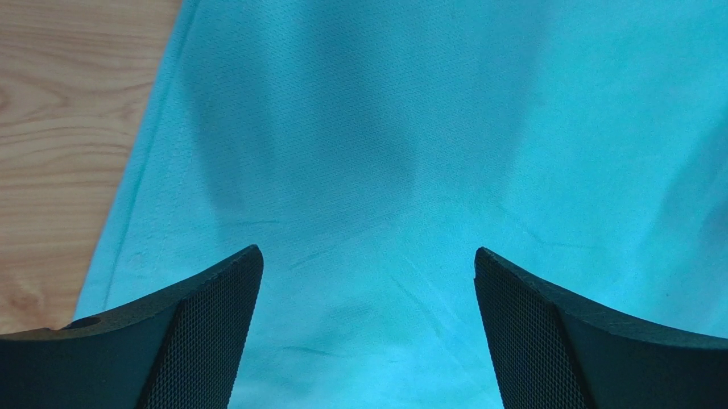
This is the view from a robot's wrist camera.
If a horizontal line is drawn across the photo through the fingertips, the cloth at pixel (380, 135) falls above it.
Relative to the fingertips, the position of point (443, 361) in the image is lower.
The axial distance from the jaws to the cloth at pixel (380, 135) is 5 centimeters.
